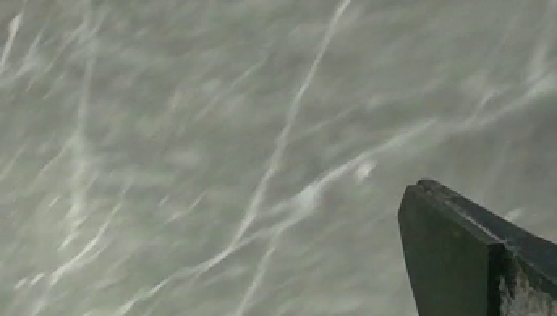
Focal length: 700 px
> If I'm looking through this camera, how far away is the spot at pixel <326, 120>, in mm? Tell me briefly.
That's 404 millimeters.
> If I'm looking through this camera, how far away is the spot at pixel <222, 140>, in mm? Tell me briefly.
That's 414 millimeters.
> If I'm looking through this camera, how far away is the spot at pixel <501, 310>, in mm? Tell me briefly.
That's 100 millimeters.
> If I'm looking through this camera, how far away is the spot at pixel <426, 242>, in mm? Tell me briefly.
That's 133 millimeters.
> If I'm looking through this camera, how far away is the spot at pixel <318, 70>, in mm? Tell me briefly.
That's 419 millimeters.
> If I'm looking through this camera, how far away is the spot at pixel <46, 193>, in mm? Tell me briefly.
That's 427 millimeters.
> How much distance separates the camera from the spot at pixel <185, 188>, in mm? Tell me briefly.
About 408 millimeters from the camera.
> Measure the spot at pixel <46, 193> to the spot at pixel <326, 120>, straight line. (Unit: mm) Tell me briefly.
Around 178 millimeters.
